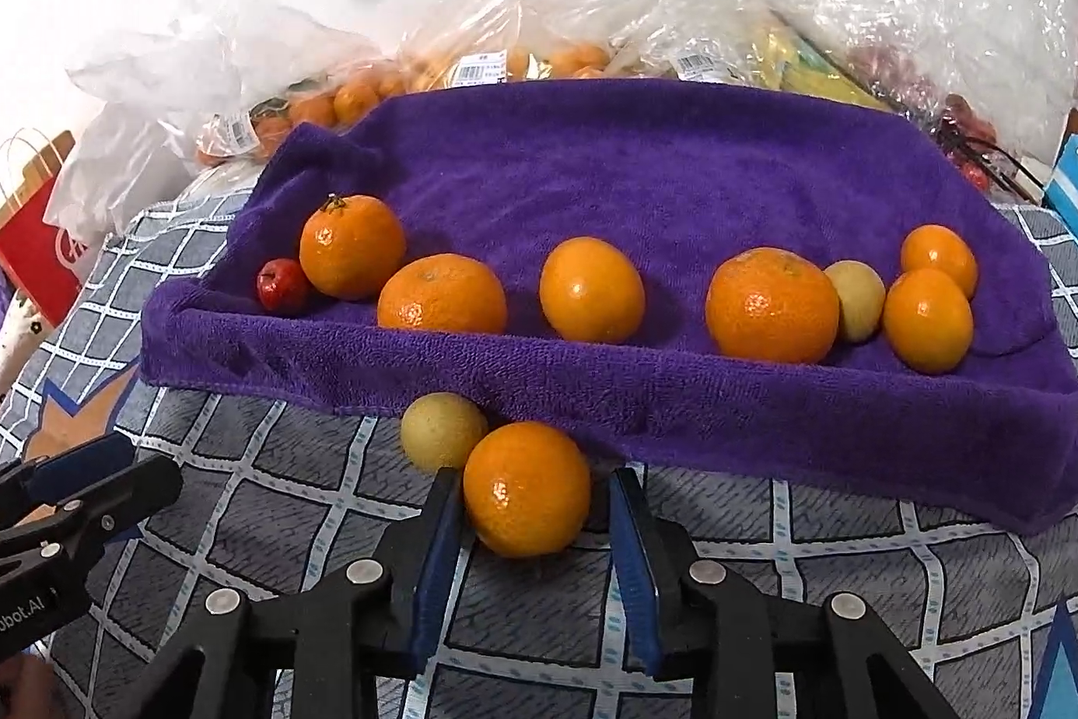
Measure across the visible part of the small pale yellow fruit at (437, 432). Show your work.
Real span ≈ 2.3 cm
Opposite edges: (414, 465), (463, 397)
Span in the image = √((463 - 414)² + (465 - 397)²) = 84 px
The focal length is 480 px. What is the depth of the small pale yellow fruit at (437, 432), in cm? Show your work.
Depth = focal length · real span / span in the image = 480 · 2.3 / 84 = 13.1 cm
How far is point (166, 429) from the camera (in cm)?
15.6
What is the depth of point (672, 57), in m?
0.260
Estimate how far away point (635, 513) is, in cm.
9.7
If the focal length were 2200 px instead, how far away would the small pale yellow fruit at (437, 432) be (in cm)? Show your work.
Depth = focal length · real span / span in the image = 2200 · 2.3 / 84 = 60.2 cm
